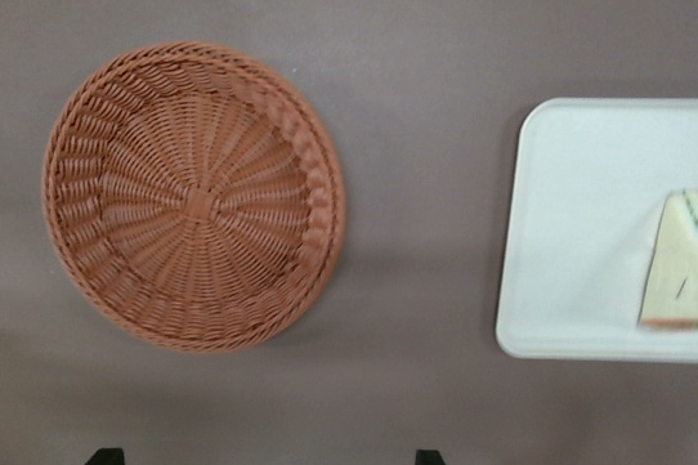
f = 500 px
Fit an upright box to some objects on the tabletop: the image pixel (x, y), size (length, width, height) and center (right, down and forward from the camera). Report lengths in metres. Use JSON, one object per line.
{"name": "brown wicker basket", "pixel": [195, 197], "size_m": [0.281, 0.280, 0.059], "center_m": [-0.151, -0.026, 0.498]}

